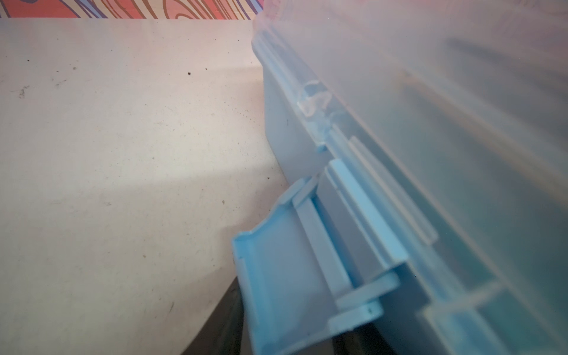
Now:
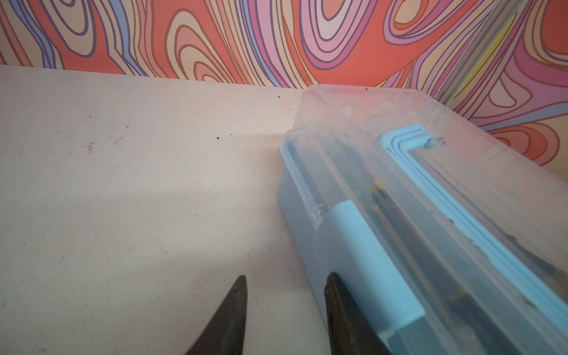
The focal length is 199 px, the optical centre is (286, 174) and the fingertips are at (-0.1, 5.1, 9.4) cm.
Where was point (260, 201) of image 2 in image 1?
[242, 138]
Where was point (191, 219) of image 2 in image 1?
[147, 163]
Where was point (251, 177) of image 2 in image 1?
[230, 112]
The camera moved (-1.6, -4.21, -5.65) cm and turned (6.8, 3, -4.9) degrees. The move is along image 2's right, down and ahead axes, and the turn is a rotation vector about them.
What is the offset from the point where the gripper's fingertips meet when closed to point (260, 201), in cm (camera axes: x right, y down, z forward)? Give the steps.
Same point in image 1: (242, 138)
Lens distortion: small, but non-square pixels can throw off triangulation
Depth: about 23.2 cm
Right of the camera: about -3.0 cm
Down from the camera: about 2.9 cm
Offset = (right, down, depth) - fingertips = (-3.0, 2.9, 23.2) - (-0.1, 5.1, 9.4) = (-2.9, -2.2, 13.8) cm
Is that point where the fingertips would close? no
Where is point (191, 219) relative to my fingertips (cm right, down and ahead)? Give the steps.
Same point in image 1: (147, 163)
Lens distortion: small
With the camera's turn undone = (147, 163) rotated by (-6.8, -3, 4.9) degrees = (132, 174)
Disparity in x = 132 - 191 = -59 px
Pixels from centre = 132 - 286 = -154 px
Depth = (focal length * move right - pixels from centre * move ahead) / disparity = (199 * (-1.6) - (-154) * (-5.65)) / (-59) = (-318.4 - 870.1) / (-59) = -1188.5 / (-59) = 20.1 cm
Right of the camera: about -9.6 cm
Down from the camera: about 4.3 cm
Offset = (right, down, depth) - fingertips = (-9.6, 4.3, 20.1) - (-0.1, 5.1, 9.4) = (-9.5, -0.8, 10.7) cm
Is that point where the fingertips would close? no
